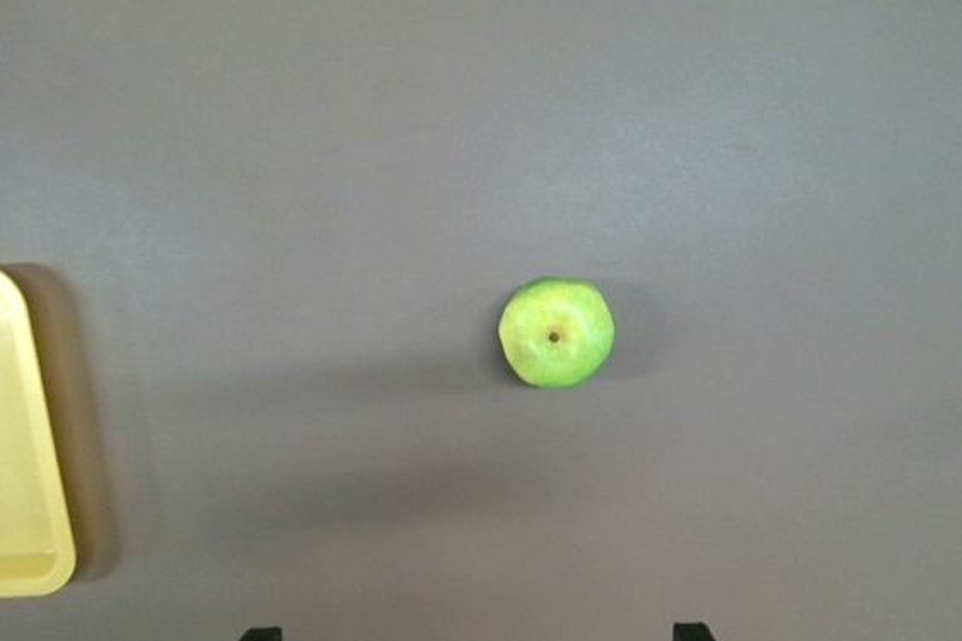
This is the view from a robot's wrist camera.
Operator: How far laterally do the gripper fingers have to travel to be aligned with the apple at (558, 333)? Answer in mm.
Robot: right by 37mm
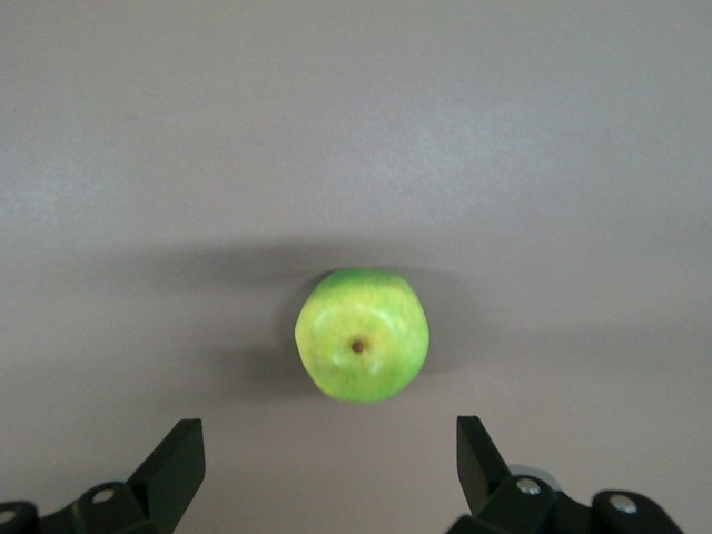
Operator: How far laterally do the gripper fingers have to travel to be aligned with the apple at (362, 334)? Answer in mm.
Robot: right by 13mm
